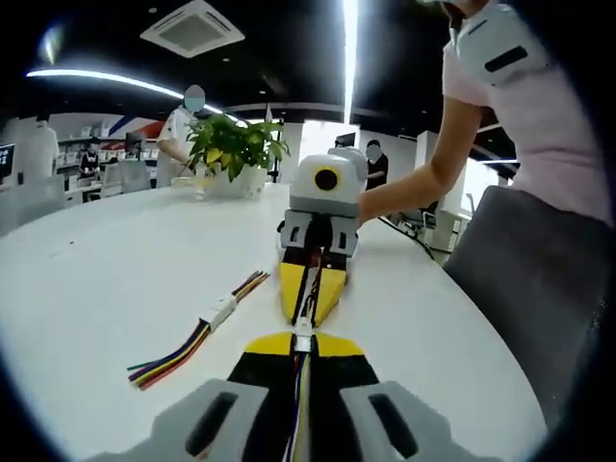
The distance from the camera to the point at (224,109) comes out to 14.0 ft.
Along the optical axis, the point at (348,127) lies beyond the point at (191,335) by 15.2 ft.
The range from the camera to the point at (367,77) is 8.2 ft.
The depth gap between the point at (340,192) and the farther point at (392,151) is 14.9 ft.
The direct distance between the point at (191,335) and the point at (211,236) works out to 0.7 ft.
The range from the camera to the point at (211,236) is 1.0 ft.
